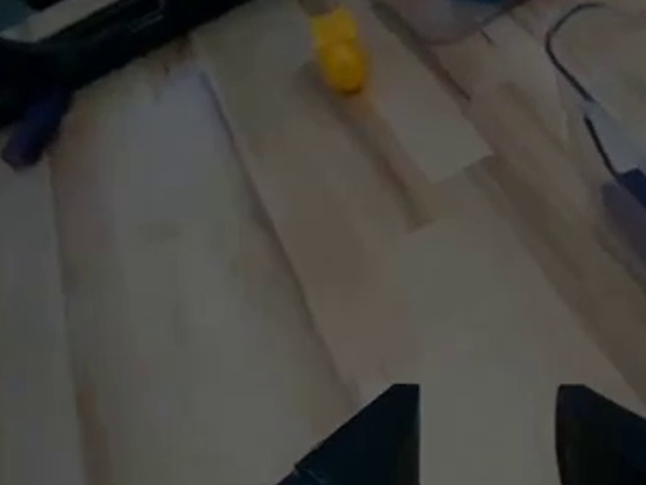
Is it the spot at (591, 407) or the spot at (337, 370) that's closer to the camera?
spot at (591, 407)
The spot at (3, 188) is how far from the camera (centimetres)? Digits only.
56.3
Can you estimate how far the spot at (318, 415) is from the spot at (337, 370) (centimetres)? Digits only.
2.5
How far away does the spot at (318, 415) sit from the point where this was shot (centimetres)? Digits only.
31.9
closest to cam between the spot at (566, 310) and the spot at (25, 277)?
spot at (566, 310)
